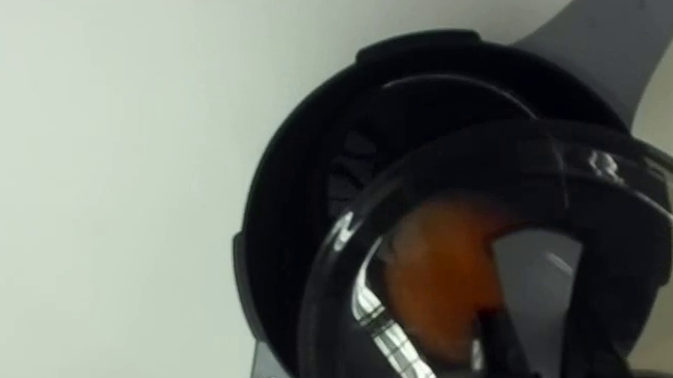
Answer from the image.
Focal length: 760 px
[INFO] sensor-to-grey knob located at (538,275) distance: 17.0cm
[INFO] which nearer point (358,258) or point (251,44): Point (358,258)
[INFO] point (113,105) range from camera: 29.3cm
